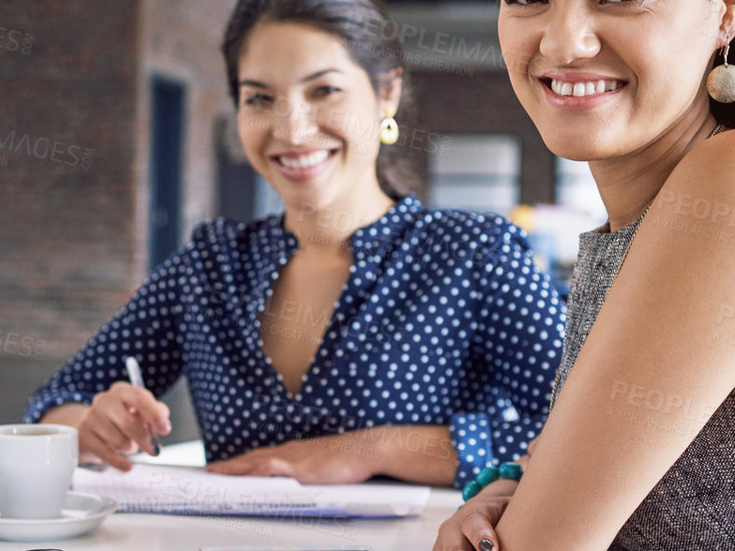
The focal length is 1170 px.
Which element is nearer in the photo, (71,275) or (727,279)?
(727,279)

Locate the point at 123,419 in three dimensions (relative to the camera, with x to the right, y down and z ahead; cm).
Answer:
(-33, 20, 158)

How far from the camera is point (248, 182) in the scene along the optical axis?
37.5ft

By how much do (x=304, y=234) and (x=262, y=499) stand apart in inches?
32.5

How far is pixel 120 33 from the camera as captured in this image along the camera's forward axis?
9657mm

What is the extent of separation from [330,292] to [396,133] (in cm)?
42

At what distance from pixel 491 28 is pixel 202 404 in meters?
11.1

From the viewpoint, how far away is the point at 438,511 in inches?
59.7

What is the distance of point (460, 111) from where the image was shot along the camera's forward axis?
14.7 metres

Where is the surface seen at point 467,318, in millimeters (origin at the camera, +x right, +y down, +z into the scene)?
(166, 72, 1979)

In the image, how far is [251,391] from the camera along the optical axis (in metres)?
2.02

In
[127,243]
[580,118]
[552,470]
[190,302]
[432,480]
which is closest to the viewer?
[552,470]

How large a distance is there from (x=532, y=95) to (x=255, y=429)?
898mm

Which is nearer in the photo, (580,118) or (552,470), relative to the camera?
(552,470)

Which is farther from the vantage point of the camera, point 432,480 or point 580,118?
point 432,480

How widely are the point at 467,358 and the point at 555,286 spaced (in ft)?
0.73

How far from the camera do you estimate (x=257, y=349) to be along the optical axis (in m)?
2.03

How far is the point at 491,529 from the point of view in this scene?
108 centimetres

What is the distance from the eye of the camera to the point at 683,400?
103 cm

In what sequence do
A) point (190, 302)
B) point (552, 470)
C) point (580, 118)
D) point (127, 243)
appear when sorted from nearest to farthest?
1. point (552, 470)
2. point (580, 118)
3. point (190, 302)
4. point (127, 243)

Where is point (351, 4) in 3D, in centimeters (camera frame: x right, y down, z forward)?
(-3, -50, 218)

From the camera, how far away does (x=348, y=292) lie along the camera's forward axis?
201 centimetres

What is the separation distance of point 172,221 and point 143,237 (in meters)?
0.75
